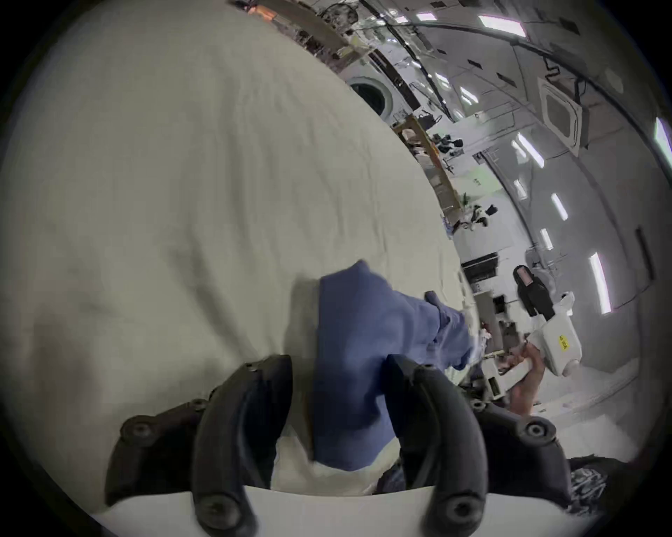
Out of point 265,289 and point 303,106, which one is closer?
point 265,289

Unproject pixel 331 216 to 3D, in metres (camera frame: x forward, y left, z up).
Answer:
(0.181, 0.005, 0.049)

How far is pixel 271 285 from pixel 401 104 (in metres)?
1.674

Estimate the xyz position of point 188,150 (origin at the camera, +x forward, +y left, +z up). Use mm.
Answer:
(84, 90, 72)

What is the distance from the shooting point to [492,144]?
4.665 meters

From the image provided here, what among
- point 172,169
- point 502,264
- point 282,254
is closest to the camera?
point 172,169

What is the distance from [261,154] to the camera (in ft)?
0.438

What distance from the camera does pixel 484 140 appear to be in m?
4.637

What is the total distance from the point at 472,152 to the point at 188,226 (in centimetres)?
810.9

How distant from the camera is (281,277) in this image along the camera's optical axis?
4.82 inches

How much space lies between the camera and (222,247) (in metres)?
0.095

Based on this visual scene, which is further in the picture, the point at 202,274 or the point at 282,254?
the point at 282,254

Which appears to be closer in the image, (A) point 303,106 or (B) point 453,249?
(A) point 303,106

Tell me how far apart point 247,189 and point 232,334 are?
0.294 feet

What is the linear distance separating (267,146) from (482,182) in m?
6.062

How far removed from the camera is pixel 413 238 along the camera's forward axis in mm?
385

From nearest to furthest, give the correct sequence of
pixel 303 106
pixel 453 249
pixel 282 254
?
1. pixel 282 254
2. pixel 303 106
3. pixel 453 249

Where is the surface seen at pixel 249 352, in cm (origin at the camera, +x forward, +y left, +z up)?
(9.1, 4.5, -4.3)

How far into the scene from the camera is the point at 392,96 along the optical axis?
3.453 feet

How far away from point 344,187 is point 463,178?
20.148 ft

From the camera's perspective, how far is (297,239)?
5.50 inches

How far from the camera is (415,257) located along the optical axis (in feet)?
1.170

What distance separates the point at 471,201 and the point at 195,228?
571.0 centimetres
